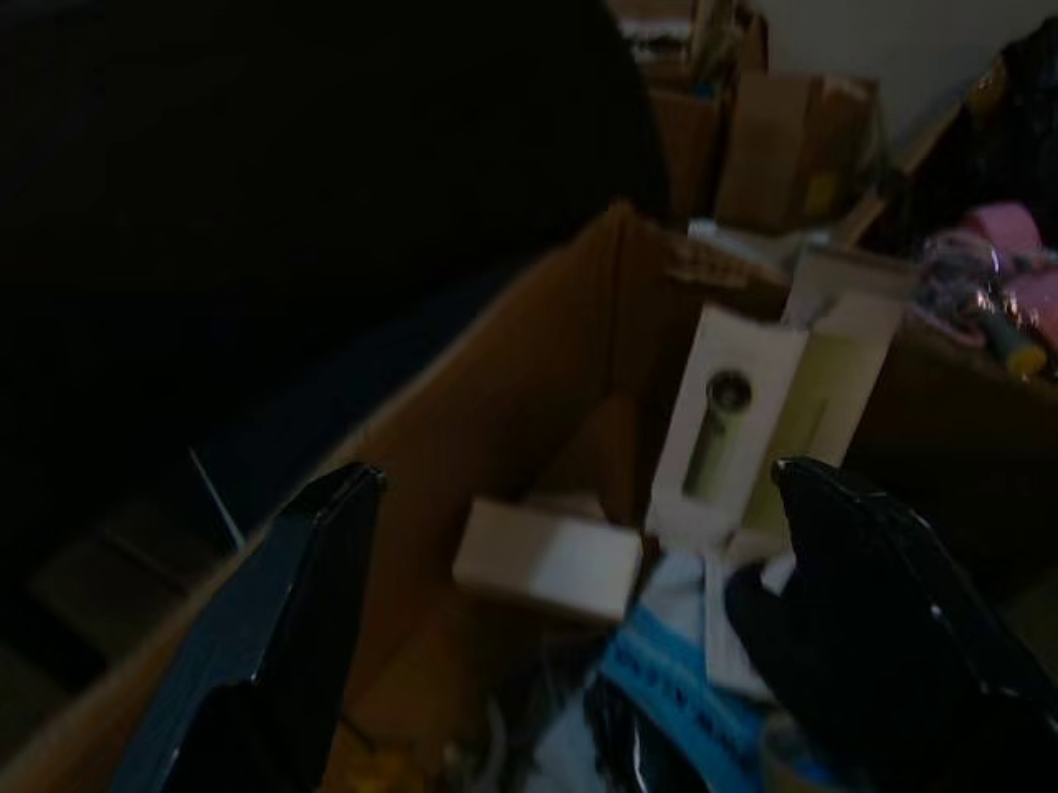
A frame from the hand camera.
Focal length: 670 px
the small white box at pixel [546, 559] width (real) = 4.7 cm.
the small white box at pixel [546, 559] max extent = 9.4 cm.
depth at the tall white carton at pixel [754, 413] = 34.6 cm.
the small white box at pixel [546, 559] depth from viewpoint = 35.7 cm.
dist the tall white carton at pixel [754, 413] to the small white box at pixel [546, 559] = 13.3 cm.
